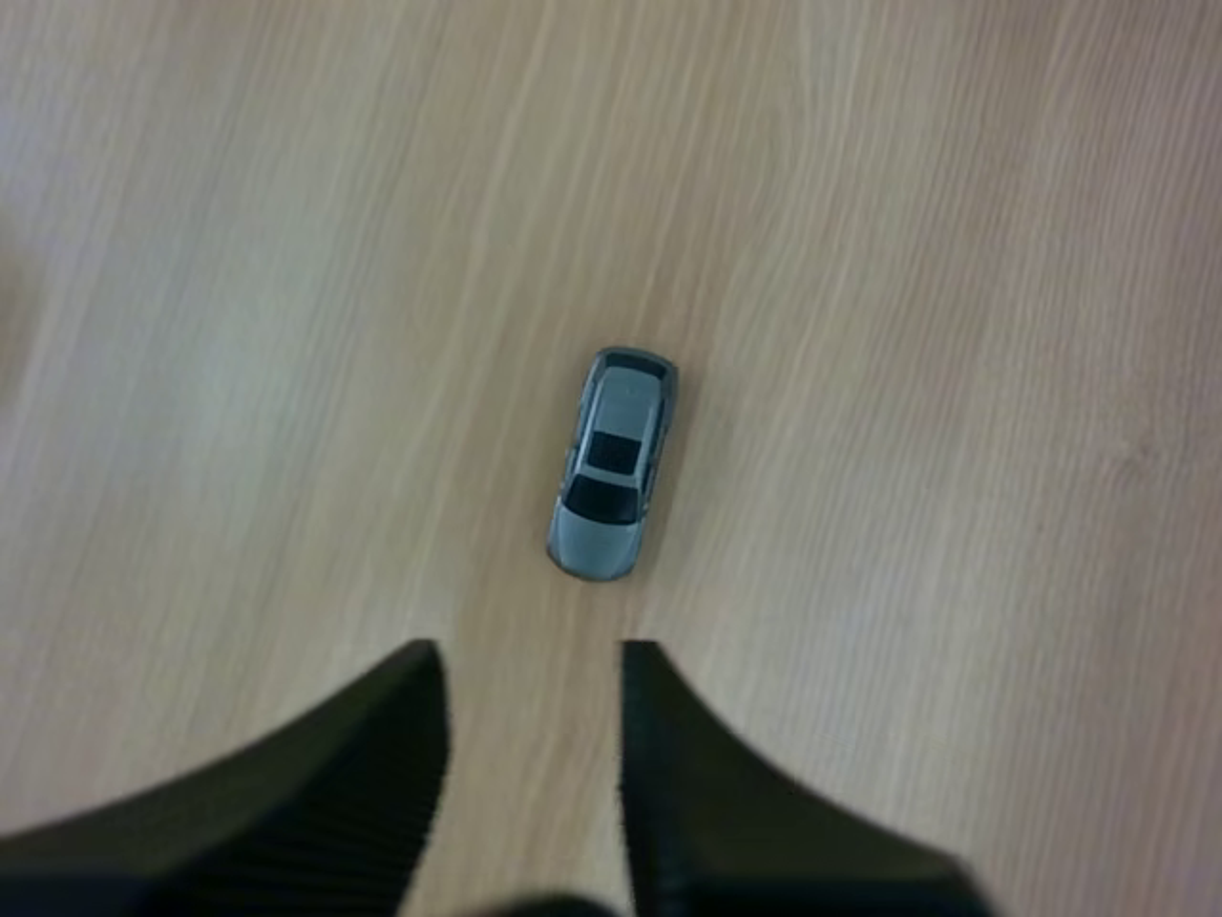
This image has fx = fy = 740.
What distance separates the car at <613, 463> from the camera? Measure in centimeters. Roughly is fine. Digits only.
21

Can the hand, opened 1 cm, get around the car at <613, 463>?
Nope.

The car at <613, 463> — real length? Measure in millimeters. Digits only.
67

